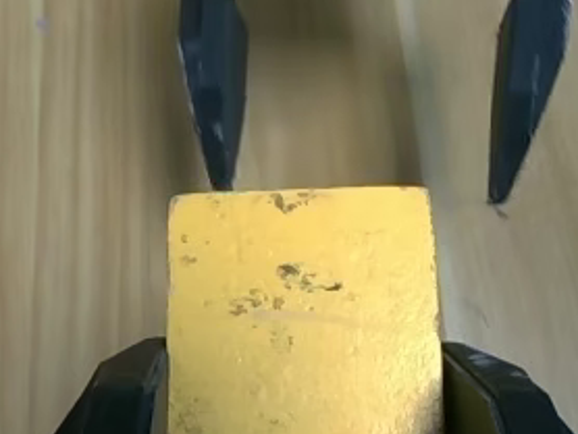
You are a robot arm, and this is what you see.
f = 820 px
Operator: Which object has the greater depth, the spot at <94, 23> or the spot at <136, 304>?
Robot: the spot at <94, 23>
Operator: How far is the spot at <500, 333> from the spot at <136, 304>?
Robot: around 12.3 cm
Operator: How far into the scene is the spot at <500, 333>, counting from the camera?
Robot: around 27.6 cm
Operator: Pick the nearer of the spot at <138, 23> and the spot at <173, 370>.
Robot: the spot at <173, 370>
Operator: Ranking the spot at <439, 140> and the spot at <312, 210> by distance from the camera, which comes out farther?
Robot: the spot at <439, 140>
